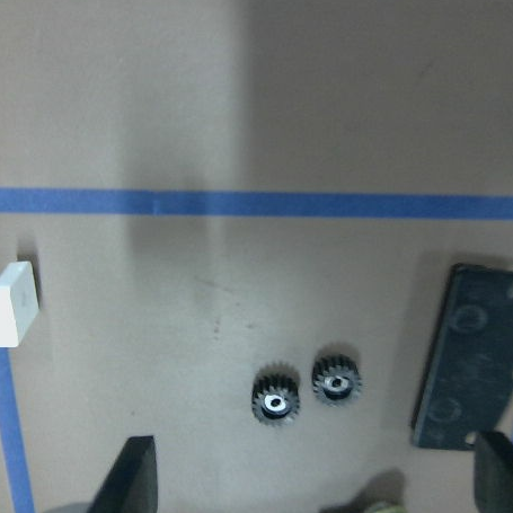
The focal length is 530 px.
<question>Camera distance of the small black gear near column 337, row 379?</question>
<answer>236 mm from the camera.</answer>
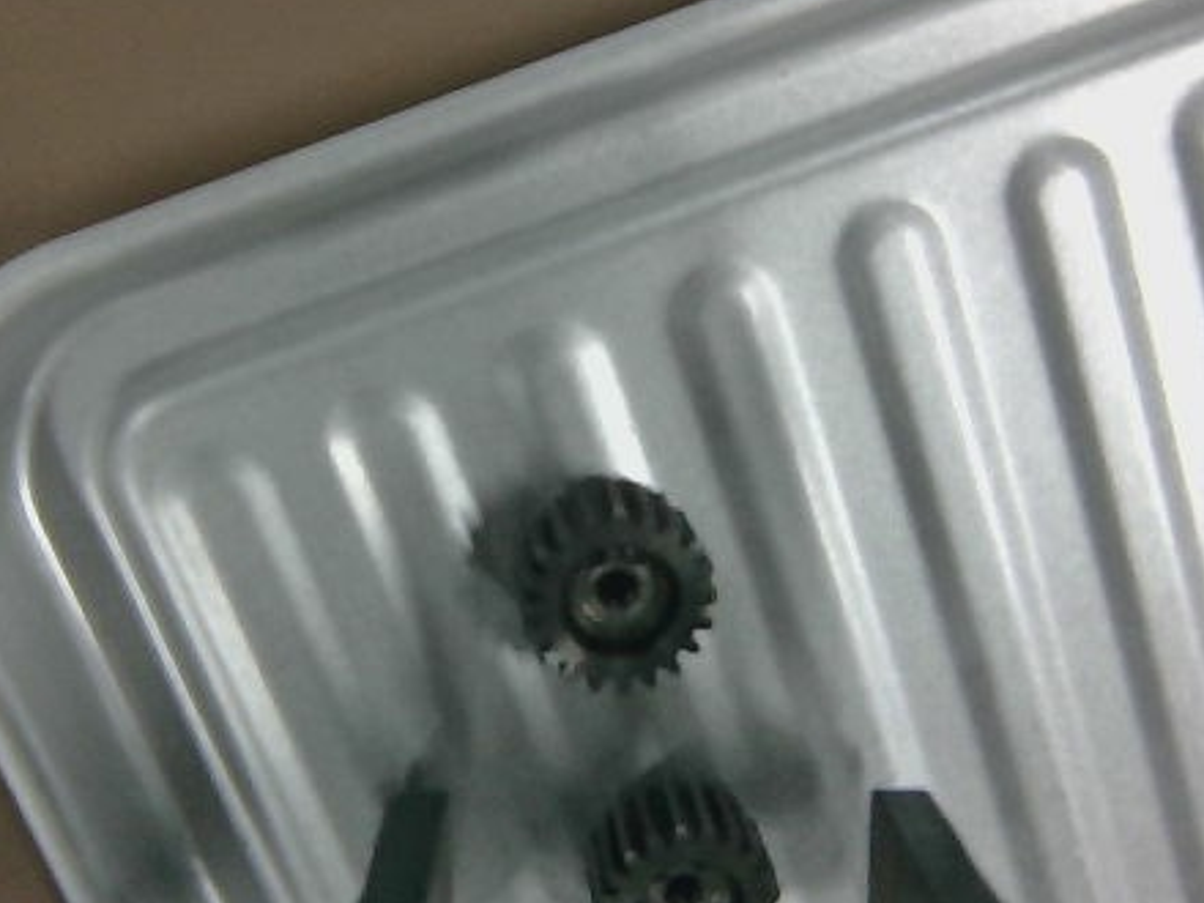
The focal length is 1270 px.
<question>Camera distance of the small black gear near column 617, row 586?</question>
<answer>140 mm from the camera.</answer>
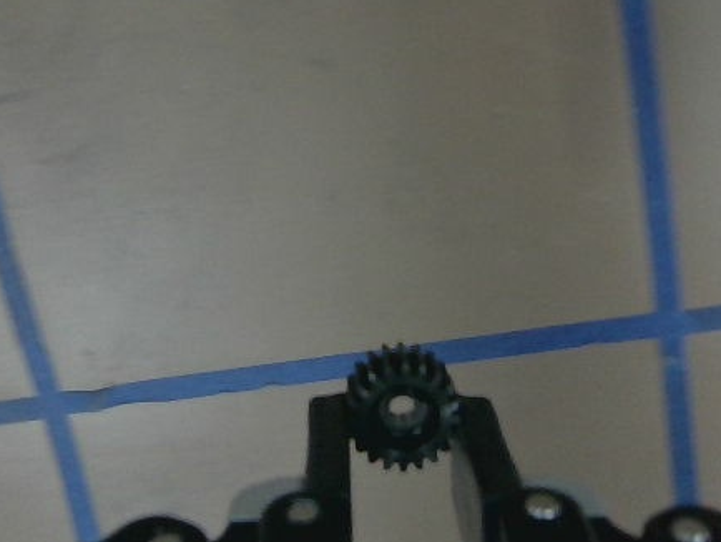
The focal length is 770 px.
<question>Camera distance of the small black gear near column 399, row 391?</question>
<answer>151 mm from the camera.</answer>
